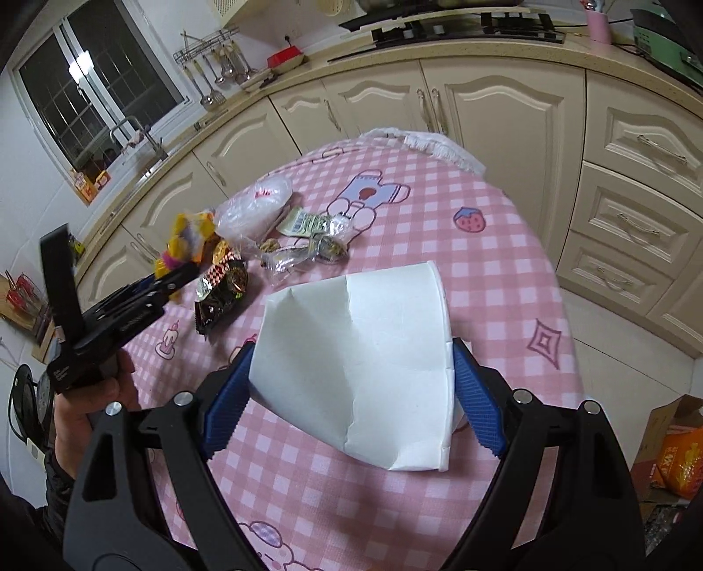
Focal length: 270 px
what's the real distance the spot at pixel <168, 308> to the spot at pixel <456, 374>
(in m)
0.370 m

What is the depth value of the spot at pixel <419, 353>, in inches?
4.1 in

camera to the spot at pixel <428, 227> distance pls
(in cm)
22.6 cm

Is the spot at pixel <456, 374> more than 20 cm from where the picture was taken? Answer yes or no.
no

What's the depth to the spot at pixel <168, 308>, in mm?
315 mm

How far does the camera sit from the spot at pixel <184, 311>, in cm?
29.2 cm

